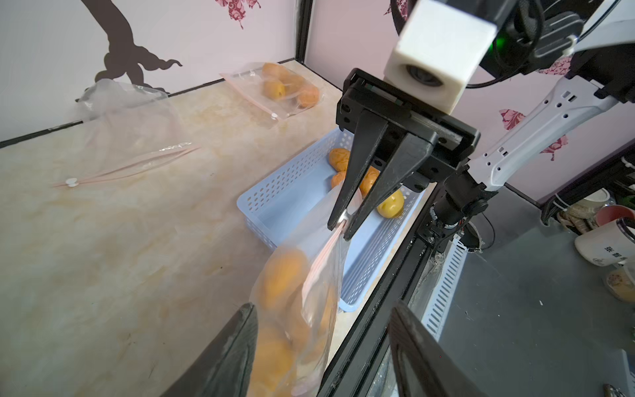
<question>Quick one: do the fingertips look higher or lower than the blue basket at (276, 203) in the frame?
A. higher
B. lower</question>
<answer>B</answer>
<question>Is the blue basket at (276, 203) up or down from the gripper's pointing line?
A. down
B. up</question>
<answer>A</answer>
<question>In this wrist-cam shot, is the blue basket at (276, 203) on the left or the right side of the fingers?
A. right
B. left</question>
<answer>B</answer>
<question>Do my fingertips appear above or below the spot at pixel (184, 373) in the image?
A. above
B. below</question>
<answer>A</answer>
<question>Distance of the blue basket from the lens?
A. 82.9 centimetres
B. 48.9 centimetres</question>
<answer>B</answer>
